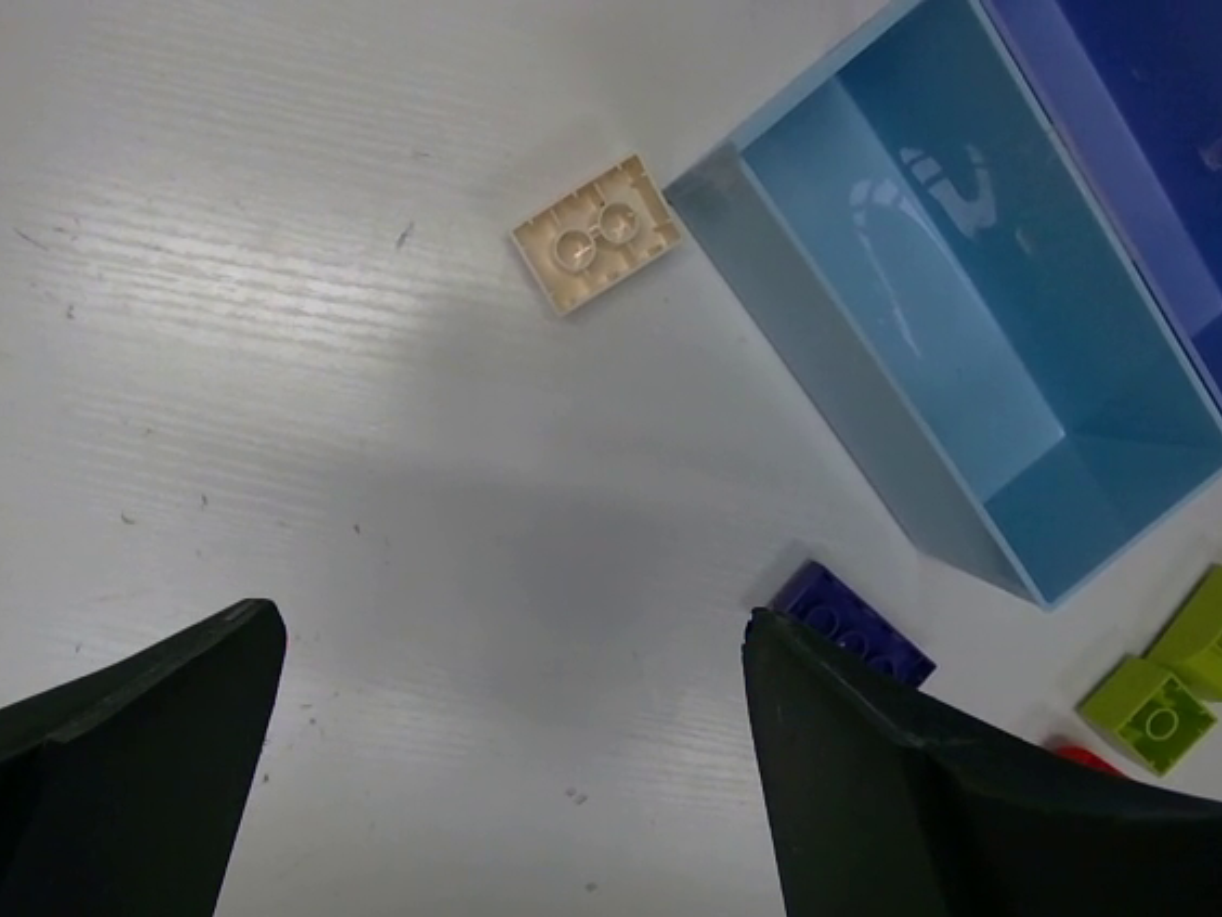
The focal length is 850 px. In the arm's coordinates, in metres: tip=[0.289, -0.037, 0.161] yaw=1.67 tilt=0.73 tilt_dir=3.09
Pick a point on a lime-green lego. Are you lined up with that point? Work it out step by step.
Lime-green lego: pixel (1155, 705)
Where the gripper would land if lowered straight down: (463, 504)
Offset right in the image ≈ 0.264 m
Offset up in the image ≈ -0.078 m
Image right, in the arm's axes = (cos(yaw), sin(yaw)) = (cos(1.67), sin(1.67)) = (-0.099, 0.995)
Image up, in the arm's axes = (-sin(yaw), cos(yaw)) = (-0.995, -0.099)
Move = offset right × image right + offset up × image up = 0.264 × (-0.099, 0.995) + (-0.078) × (-0.995, -0.099) = (0.051, 0.270) m
Target = tip + move = (0.289, -0.037) + (0.051, 0.270) = (0.340, 0.233) m
Length of the move = √(0.051² + 0.270²) = 0.275 m
Lined up (within 0.02 m)? 0.275 ≥ 0.02, so no
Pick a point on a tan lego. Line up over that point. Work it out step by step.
Tan lego: pixel (596, 248)
Where the gripper would land if lowered straight down: (463, 504)
Offset right in the image ≈ 0.040 m
Offset up in the image ≈ 0.082 m
Image right, in the arm's axes = (cos(yaw), sin(yaw)) = (cos(1.67), sin(1.67)) = (-0.099, 0.995)
Image up, in the arm's axes = (-sin(yaw), cos(yaw)) = (-0.995, -0.099)
Move = offset right × image right + offset up × image up = 0.040 × (-0.099, 0.995) + 0.082 × (-0.995, -0.099) = (-0.086, 0.032) m
Target = tip + move = (0.289, -0.037) + (-0.086, 0.032) = (0.203, -0.005) m
Length of the move = √((-0.086)² + 0.032²) = 0.092 m
Lined up to begin with (within 0.02 m)? 0.092 ≥ 0.02, so no
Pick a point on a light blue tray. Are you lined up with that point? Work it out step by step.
Light blue tray: pixel (863, 412)
Where the gripper would land if lowered straight down: (463, 504)
Offset right in the image ≈ 0.124 m
Offset up in the image ≈ 0.033 m
Image right, in the arm's axes = (cos(yaw), sin(yaw)) = (cos(1.67), sin(1.67)) = (-0.099, 0.995)
Image up, in the arm's axes = (-sin(yaw), cos(yaw)) = (-0.995, -0.099)
Move = offset right × image right + offset up × image up = 0.124 × (-0.099, 0.995) + 0.033 × (-0.995, -0.099) = (-0.045, 0.120) m
Target = tip + move = (0.289, -0.037) + (-0.045, 0.120) = (0.244, 0.083) m
Length of the move = √((-0.045)² + 0.120²) = 0.128 m
Lined up (within 0.02 m)? 0.128 ≥ 0.02, so no
